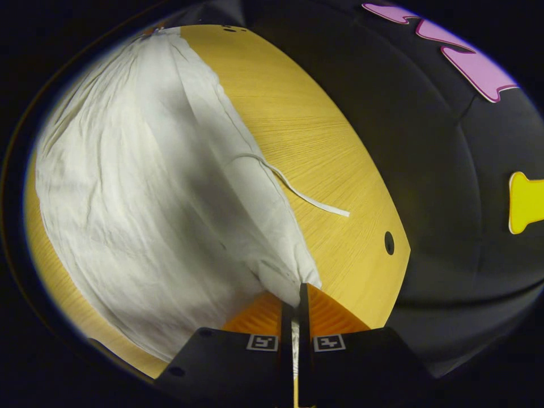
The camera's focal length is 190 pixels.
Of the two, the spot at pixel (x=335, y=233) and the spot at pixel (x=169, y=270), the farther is the spot at pixel (x=335, y=233).
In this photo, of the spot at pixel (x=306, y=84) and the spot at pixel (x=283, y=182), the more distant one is the spot at pixel (x=306, y=84).
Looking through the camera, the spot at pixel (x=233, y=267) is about 125 millimetres away.
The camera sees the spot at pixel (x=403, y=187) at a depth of 363 millimetres.
